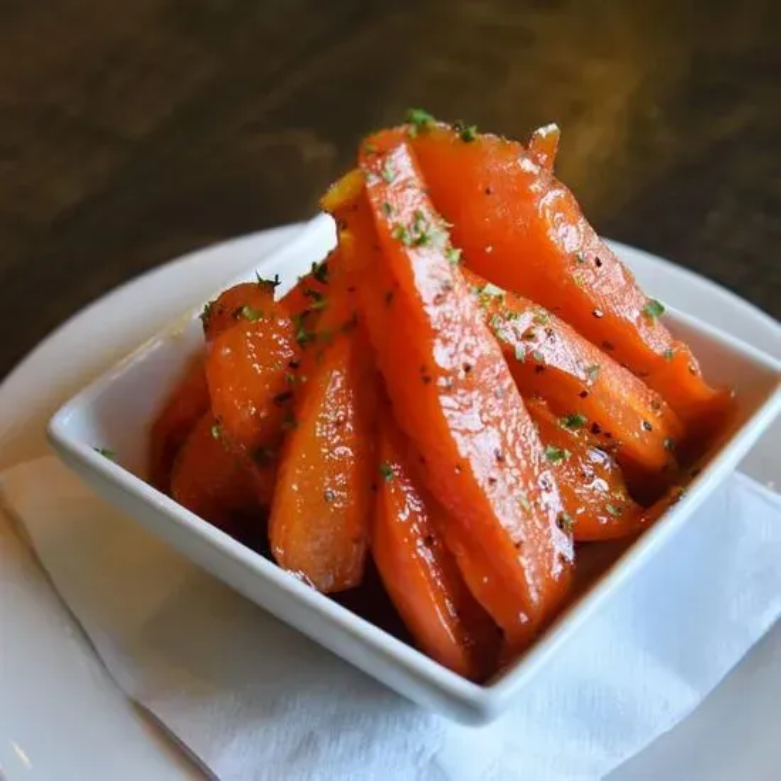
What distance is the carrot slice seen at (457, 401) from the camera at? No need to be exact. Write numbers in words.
Two hundred ninety-seven millimetres

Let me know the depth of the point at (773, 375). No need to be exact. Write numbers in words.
Three hundred forty-four millimetres

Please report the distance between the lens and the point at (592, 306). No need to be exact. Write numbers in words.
Three hundred twenty-four millimetres

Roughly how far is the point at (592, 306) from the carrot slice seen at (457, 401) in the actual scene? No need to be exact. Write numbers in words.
Forty-one millimetres

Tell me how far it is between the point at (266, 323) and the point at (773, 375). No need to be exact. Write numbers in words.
Ninety-nine millimetres

